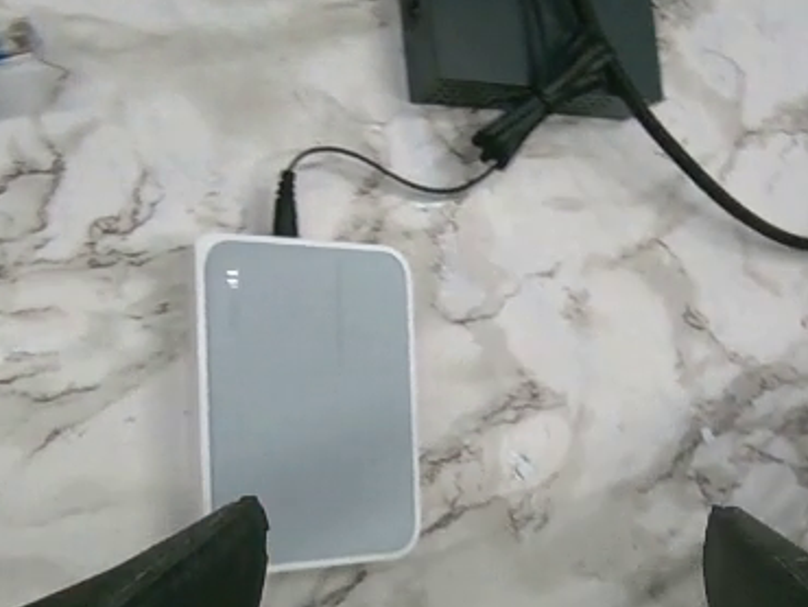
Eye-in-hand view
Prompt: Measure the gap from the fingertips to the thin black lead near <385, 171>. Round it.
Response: Approximately 0.19 m.

